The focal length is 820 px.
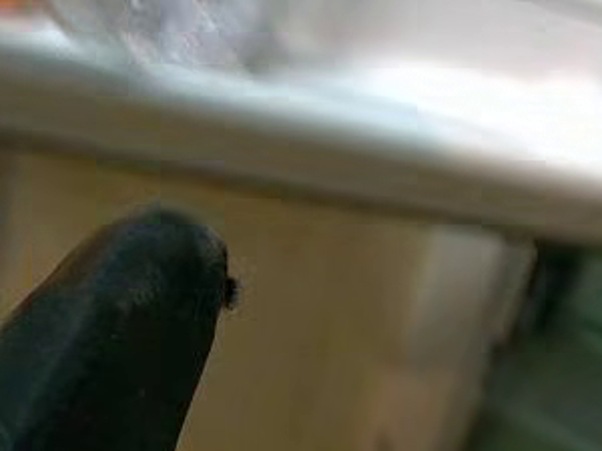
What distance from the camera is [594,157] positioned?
27.8cm

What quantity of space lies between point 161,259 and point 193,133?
17.2 cm

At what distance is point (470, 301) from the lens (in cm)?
86.9

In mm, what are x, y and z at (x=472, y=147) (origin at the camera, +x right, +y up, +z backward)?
(57, 26, -265)

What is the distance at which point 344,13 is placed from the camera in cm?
25.6

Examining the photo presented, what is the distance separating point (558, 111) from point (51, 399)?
0.863ft

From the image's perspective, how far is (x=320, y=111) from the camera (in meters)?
0.253

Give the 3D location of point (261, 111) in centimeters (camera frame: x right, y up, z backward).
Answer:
(-1.1, 3.4, -24.7)

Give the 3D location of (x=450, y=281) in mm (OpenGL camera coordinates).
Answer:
(162, -61, -869)

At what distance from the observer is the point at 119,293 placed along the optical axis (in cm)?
7.9

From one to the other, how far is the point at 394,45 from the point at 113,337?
21.5cm

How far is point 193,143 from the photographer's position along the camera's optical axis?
264 millimetres

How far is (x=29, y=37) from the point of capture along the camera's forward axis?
231 millimetres

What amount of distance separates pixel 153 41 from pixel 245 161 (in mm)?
51

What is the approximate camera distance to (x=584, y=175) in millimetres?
271

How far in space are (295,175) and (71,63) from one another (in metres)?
0.077

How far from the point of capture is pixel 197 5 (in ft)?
0.787
